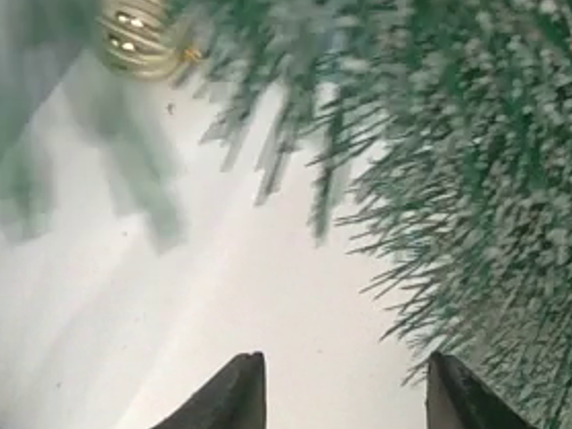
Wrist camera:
Farther one, the spot at pixel column 234, row 183 or the spot at pixel column 232, row 376?
A) the spot at pixel column 234, row 183 B) the spot at pixel column 232, row 376

A

depth check: the spot at pixel column 68, row 208 beyond the spot at pixel column 173, row 374?
A) No B) Yes

B

Give the depth of the spot at pixel column 259, row 339 relative to the camera.
A) 49.3 cm B) 28.8 cm

A

Could you tell me how far apart the spot at pixel column 259, row 339 and the spot at pixel column 173, row 374 really are?
A) 3.5 cm B) 6.4 cm

B

How far apart are the spot at pixel column 68, row 208 and the spot at pixel column 234, row 183 in real space, point to point?
A) 8.5 cm B) 15.9 cm C) 4.6 cm

B

